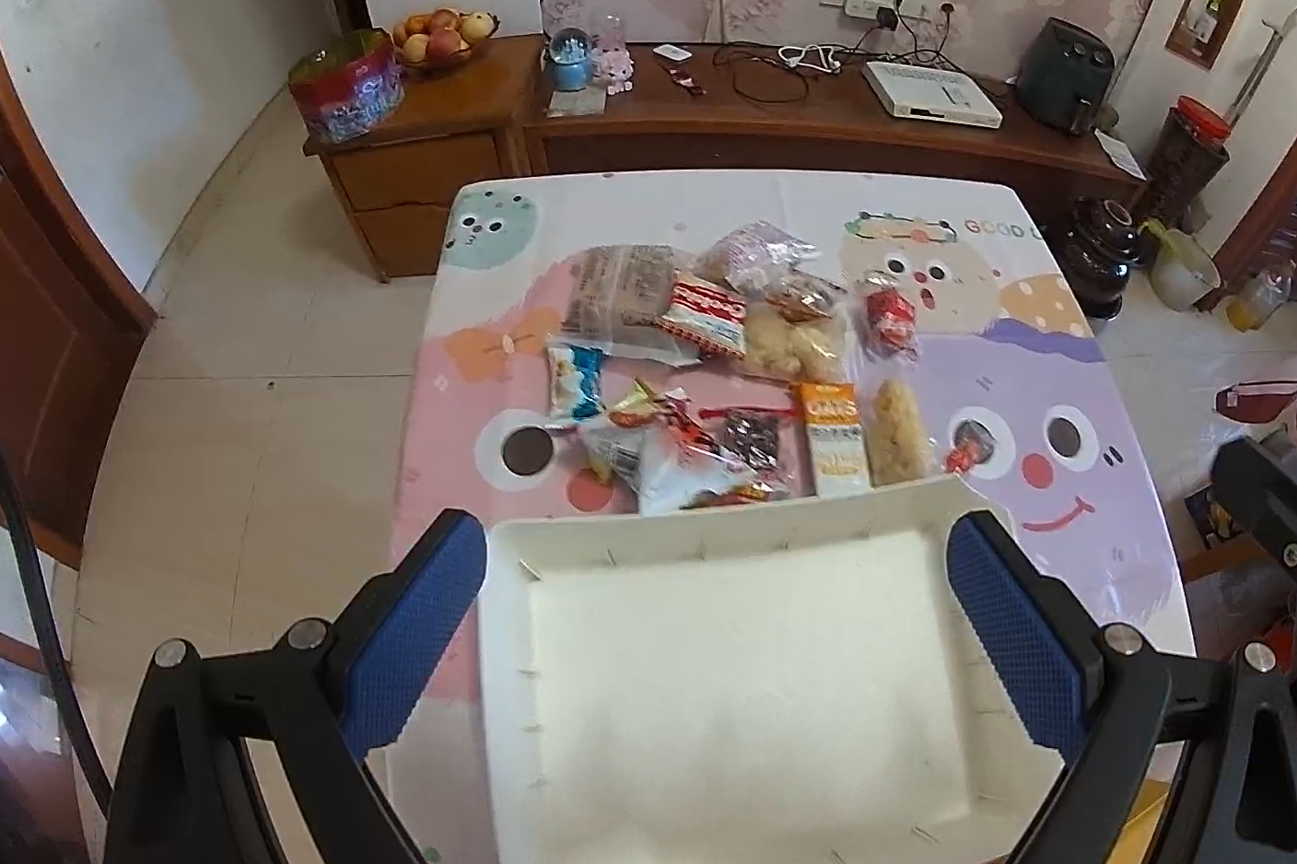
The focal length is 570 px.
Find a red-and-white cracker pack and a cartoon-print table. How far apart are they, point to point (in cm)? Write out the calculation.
Red-and-white cracker pack: at (710, 314), depth ≈ 43.6 cm
Cartoon-print table: at (1065, 544), depth ≈ 37.9 cm
Gap across the image ≈ 34.4 cm
Depth gap = 43.6 - 37.9 = 5.7 cm
Distance = √(gap across the image² + depth gap²) = √(34.4² + 5.7²) = 34.9 cm
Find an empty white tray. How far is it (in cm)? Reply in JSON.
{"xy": [742, 710], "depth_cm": 31.1}
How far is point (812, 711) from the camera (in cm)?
31.1
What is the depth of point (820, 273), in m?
0.519
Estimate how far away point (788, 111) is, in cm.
119.7
